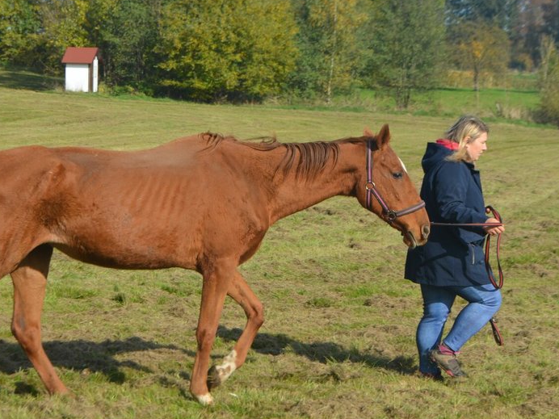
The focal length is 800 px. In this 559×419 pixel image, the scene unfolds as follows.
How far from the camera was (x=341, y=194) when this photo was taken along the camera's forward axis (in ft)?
22.3

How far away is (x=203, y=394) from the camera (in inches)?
235

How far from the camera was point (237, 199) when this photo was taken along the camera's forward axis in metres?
6.16

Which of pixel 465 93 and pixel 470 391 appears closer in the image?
pixel 470 391

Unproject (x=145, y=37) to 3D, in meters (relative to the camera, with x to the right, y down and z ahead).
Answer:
(-8.78, -11.31, 52.33)

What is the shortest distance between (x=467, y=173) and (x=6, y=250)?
3.69 m

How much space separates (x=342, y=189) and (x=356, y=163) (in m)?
0.25

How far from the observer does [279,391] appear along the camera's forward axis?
245 inches

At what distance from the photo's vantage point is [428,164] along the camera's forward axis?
6.84 meters

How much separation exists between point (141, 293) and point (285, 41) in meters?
44.5

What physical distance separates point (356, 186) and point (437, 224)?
0.72 metres

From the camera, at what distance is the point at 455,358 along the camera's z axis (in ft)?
22.2

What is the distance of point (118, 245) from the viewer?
590 cm

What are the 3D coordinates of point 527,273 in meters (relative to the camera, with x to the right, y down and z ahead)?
(3.47, 0.89, 11.46)

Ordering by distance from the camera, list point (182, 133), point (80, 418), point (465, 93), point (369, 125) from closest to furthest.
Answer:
1. point (80, 418)
2. point (182, 133)
3. point (369, 125)
4. point (465, 93)

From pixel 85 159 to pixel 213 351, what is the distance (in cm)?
237

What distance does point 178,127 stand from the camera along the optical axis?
32.6m

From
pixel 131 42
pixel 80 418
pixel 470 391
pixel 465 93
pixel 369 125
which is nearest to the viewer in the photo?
pixel 80 418

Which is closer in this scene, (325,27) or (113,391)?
(113,391)

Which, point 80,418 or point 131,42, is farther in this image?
point 131,42

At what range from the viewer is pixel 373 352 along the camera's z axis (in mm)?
7586

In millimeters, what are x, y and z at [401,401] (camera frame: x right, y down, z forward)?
(914, 1439, 6091)

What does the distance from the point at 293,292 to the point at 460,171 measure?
387 cm
